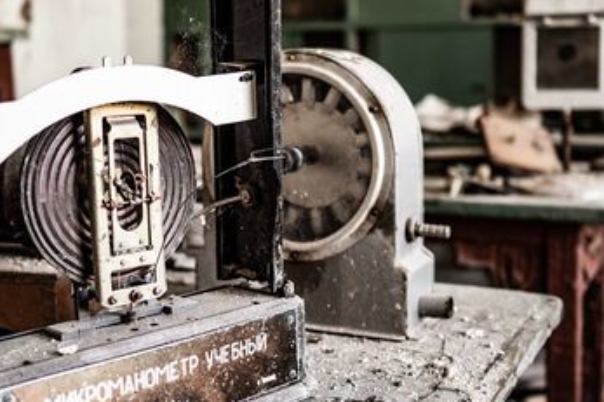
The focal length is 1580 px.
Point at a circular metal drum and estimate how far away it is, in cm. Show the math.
Location: (331, 157)
Edge pixels: (328, 58), (333, 254)
Size in pixels = √((333 − 328)² + (254 − 58)²) = 196 px
Real size ≈ 18.1 cm
Distance = focal length × real size ÷ size in pixels = 1580 × 18.1 ÷ 196 = 145.9 cm
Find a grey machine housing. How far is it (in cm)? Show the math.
Location: (383, 223)
Edge pixels: (359, 56), (376, 335)
Size in pixels = √((376 − 359)² + (335 − 56)²) = 280 px
Real size ≈ 25.7 cm
Distance = focal length × real size ÷ size in pixels = 1580 × 25.7 ÷ 280 = 145.0 cm
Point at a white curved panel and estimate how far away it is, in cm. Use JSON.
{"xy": [87, 93], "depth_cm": 115.5}
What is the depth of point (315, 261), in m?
1.471
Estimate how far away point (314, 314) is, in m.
1.483
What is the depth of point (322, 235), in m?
1.462
